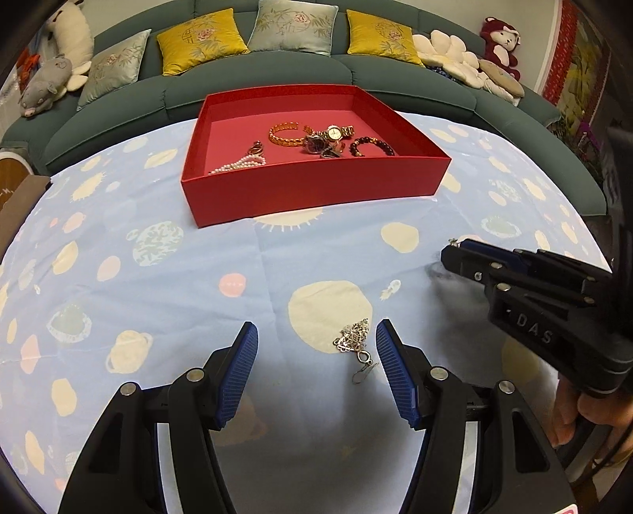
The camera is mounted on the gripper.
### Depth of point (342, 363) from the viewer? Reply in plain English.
The estimated depth of point (342, 363) from the camera is 13.7 centimeters.

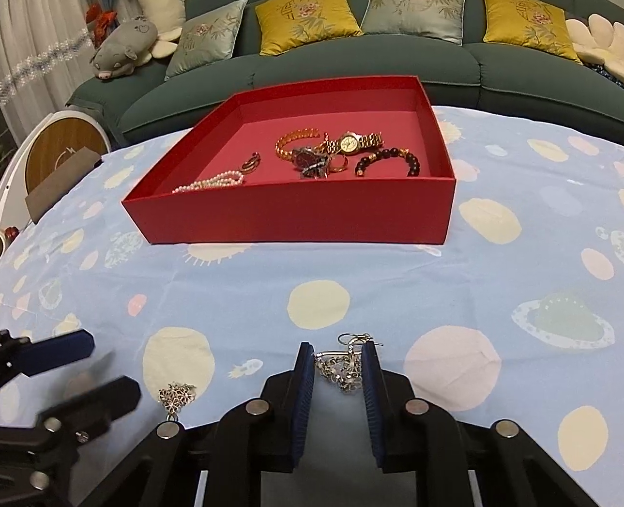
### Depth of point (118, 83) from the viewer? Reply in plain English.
The estimated depth of point (118, 83) from the camera is 101.1 centimeters.

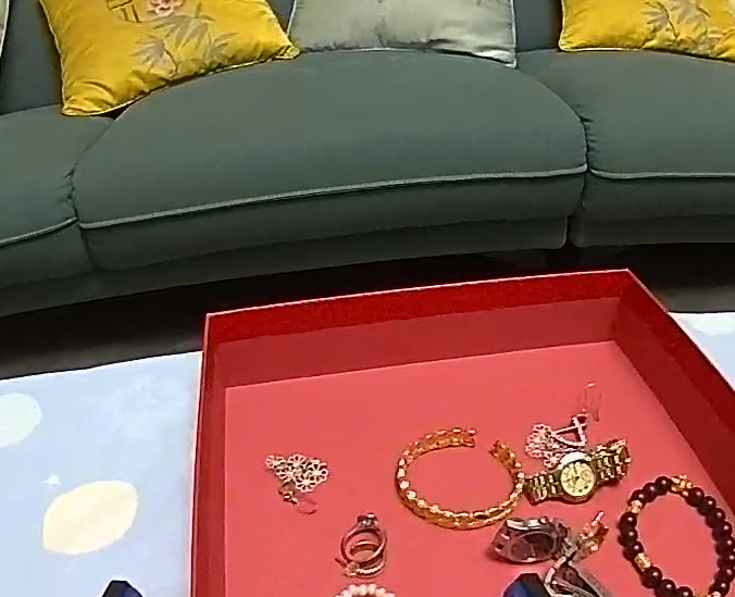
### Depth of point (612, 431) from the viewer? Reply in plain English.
The estimated depth of point (612, 431) from the camera is 32.4 centimeters.

